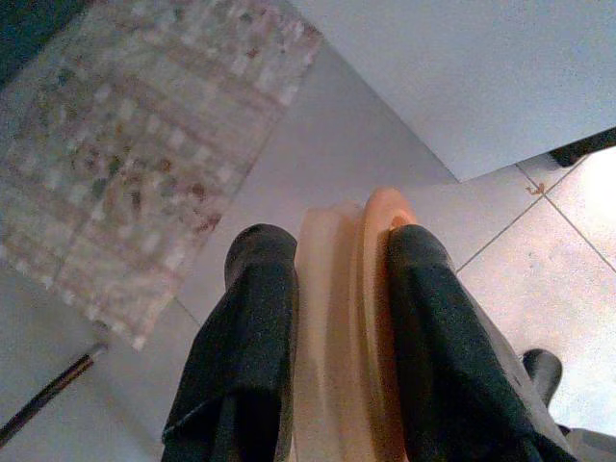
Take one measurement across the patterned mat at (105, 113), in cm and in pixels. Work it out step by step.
True size ≈ 46.0 cm
Opposite edges: (26, 65), (235, 192)
Size in the image = √((235 − 26)² + (192 − 65)²) = 245 px
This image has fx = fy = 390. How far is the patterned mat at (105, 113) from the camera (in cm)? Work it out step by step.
Depth = focal length × true size / size in the image = 390 × 46.0 / 245 = 73.2 cm
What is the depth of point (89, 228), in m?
0.704
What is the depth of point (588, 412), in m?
0.637
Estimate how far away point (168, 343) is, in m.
0.698
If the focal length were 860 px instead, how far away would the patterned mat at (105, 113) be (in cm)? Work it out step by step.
Depth = focal length × true size / size in the image = 860 × 46.0 / 245 = 161.5 cm
